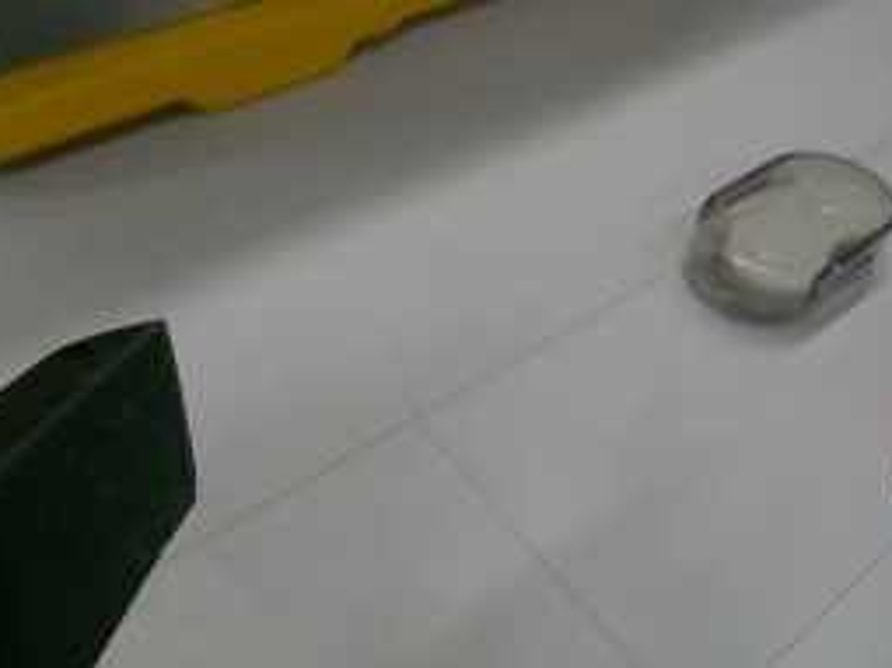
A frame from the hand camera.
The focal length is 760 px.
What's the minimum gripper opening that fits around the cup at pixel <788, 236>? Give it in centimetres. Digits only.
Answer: 4.2
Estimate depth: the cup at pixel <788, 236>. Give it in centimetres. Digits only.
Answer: 20.4
